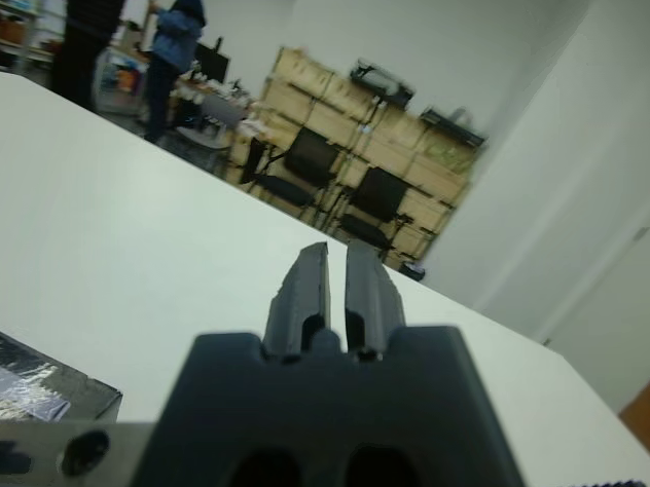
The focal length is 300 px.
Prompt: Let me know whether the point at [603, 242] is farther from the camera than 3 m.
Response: Nope.

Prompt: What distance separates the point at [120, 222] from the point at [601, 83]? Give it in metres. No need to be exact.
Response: 2.9 m.

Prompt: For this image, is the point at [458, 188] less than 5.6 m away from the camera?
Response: Yep.

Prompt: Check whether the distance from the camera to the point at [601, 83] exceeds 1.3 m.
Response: Yep.

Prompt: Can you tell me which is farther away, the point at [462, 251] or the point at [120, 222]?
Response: The point at [462, 251].

